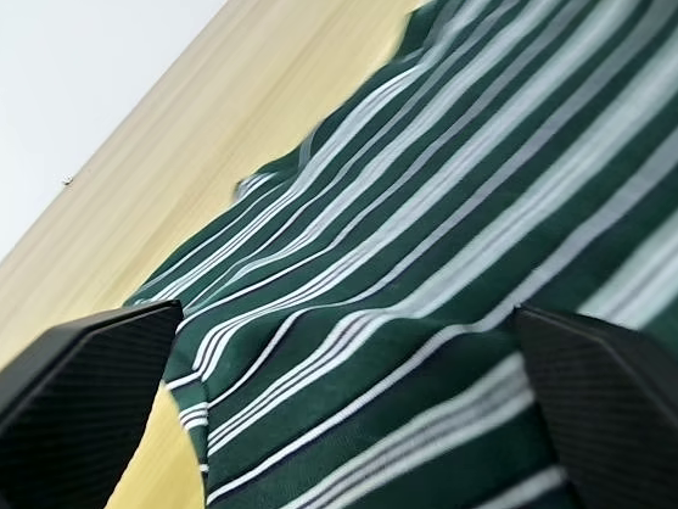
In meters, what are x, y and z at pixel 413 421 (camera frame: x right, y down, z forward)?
(0.021, 0.047, 0.101)

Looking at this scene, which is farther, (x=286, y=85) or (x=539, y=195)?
(x=286, y=85)

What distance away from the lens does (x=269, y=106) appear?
1.003ft

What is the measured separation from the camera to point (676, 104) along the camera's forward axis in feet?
0.386

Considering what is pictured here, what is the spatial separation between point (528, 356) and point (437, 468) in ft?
0.122

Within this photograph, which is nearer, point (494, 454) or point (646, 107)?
point (494, 454)

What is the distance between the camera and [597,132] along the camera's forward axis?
0.419 ft

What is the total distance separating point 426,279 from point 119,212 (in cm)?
34.9

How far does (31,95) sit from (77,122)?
6.1cm

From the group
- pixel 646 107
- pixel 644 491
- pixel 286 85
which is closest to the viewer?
pixel 644 491

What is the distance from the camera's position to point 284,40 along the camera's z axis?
14.70 inches

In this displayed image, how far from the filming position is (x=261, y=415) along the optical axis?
12.8 centimetres

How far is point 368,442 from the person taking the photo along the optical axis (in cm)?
10.4

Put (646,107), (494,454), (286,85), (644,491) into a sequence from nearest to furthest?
1. (644,491)
2. (494,454)
3. (646,107)
4. (286,85)

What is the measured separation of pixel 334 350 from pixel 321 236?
0.228 feet

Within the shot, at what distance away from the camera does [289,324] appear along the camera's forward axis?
0.469 ft

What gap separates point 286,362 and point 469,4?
0.716ft

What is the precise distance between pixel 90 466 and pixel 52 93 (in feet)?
2.143

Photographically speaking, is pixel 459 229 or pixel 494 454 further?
pixel 459 229

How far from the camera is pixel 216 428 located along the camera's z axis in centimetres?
13.6

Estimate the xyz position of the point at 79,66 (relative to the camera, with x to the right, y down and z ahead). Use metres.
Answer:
(-0.376, -0.272, 0.543)

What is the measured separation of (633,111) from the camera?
0.408 feet

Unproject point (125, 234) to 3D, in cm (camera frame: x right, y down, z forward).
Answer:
(-19.1, -1.8, 32.8)
